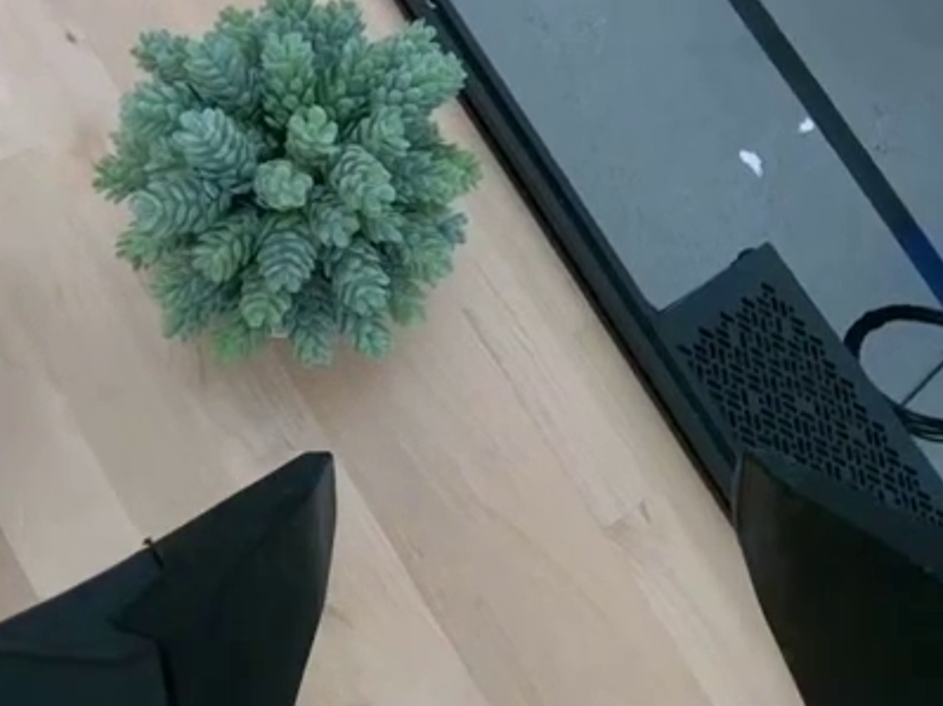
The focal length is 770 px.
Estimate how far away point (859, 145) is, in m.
1.60
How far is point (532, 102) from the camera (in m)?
1.44
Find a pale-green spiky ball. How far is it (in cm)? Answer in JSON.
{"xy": [284, 171], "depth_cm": 25.5}
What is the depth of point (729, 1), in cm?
161.8
